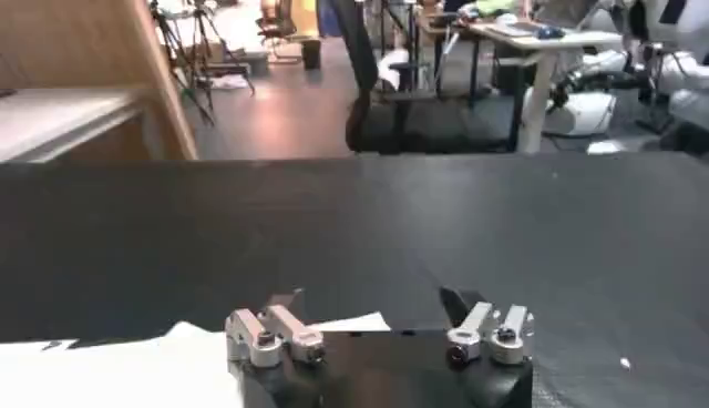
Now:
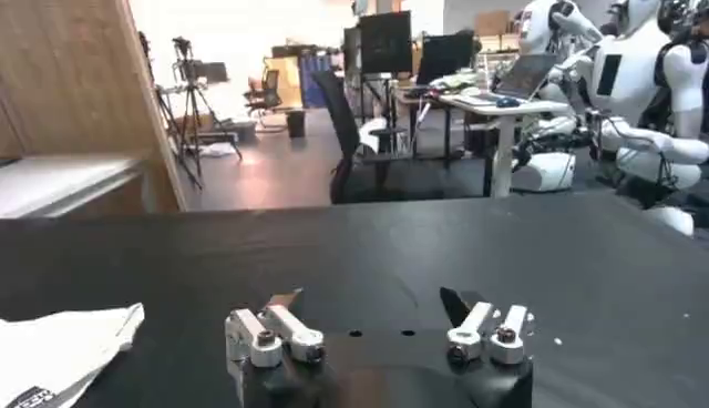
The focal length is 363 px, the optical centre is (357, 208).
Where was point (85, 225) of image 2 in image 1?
[73, 172]
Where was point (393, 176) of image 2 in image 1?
[414, 118]
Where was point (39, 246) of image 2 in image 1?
[21, 196]
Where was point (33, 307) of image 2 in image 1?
[4, 273]
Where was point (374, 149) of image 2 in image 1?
[394, 85]
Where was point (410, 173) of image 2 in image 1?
[432, 114]
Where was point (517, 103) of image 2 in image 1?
[562, 34]
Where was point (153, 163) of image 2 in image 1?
[153, 99]
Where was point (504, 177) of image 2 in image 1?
[537, 122]
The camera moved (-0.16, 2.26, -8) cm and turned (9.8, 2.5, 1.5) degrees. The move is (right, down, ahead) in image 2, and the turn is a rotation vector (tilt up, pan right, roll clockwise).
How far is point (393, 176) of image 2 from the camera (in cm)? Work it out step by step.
Match in image 1: (414, 118)
Lens distortion: small
With the camera's turn undone = (414, 118) rotated by (-9.8, -2.5, -1.5) degrees = (395, 181)
Shift in y = 181 - 176 = 5 px, too small to triangulate
Depth ≈ 172.8 cm
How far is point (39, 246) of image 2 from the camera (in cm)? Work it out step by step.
Match in image 1: (21, 196)
Lens distortion: small
With the camera's turn undone = (21, 196) rotated by (-9.8, -2.5, -1.5) degrees = (-13, 269)
Shift in x = -13 - 39 = -52 px
Pixels from centre = -13 - 357 = -370 px
Depth = (focal length × move right - pixels from centre × move ahead) / shift = (363 × (-0.16) - (-370) × (-8)) / (-52) = (-58.08 - 2960) / (-52) = -3018.08 / (-52) = 58.0 cm
